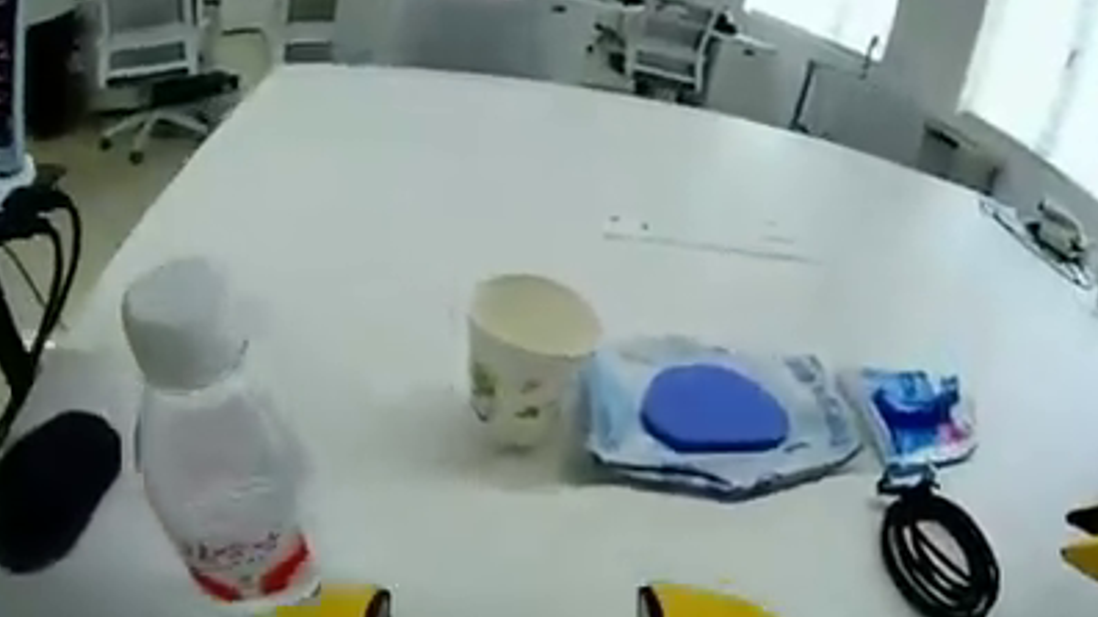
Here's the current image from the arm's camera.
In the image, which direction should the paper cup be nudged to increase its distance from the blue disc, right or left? left
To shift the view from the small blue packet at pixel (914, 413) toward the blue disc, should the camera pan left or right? left
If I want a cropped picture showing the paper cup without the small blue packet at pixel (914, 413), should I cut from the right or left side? right
